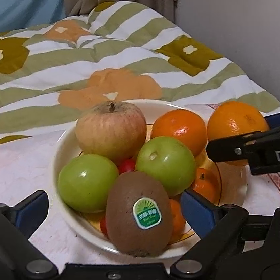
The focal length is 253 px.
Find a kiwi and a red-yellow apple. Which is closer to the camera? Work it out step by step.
Kiwi: pixel (139, 218), depth ≈ 16.1 cm
Red-yellow apple: pixel (111, 130), depth ≈ 23.7 cm
Comparison: 16.1 < 23.7
Answer: kiwi
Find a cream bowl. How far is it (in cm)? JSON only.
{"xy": [64, 146], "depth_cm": 26.9}
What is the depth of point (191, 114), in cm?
26.2
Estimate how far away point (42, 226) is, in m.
0.231
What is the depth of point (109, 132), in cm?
23.6
